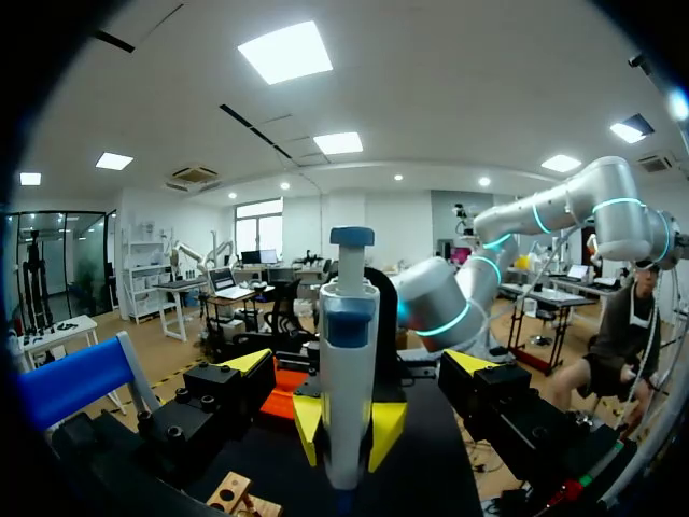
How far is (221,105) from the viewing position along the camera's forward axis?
1.504 m

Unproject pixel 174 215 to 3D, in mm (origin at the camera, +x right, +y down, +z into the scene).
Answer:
(-4003, -1181, 3783)

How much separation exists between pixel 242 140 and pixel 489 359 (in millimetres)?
3796

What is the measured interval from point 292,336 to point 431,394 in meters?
1.179

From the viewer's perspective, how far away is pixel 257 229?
5.456 m

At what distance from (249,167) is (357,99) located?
2452 mm

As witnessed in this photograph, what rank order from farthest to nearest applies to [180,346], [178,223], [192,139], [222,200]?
1. [222,200]
2. [178,223]
3. [180,346]
4. [192,139]

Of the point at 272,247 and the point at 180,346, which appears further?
the point at 272,247

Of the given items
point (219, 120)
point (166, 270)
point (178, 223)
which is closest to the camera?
point (219, 120)

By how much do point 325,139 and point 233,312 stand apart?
262.3 centimetres

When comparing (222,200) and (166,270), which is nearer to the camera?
(166,270)

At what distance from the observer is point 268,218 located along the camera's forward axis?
5421 mm

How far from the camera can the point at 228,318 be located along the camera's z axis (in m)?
2.528

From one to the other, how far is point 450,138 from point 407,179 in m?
1.815

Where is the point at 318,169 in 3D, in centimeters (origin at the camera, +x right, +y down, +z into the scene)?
(-65.4, -172.3, 365.4)

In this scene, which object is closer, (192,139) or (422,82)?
(422,82)

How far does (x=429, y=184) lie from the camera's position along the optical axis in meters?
4.664

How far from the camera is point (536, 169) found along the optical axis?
2.933 m

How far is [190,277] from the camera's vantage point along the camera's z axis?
289.2 centimetres

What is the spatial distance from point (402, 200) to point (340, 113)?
129.64 inches

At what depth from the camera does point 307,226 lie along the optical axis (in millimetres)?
5372

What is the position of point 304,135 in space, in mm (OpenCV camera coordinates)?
(-671, -1737, 2542)

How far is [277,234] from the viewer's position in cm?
543.7
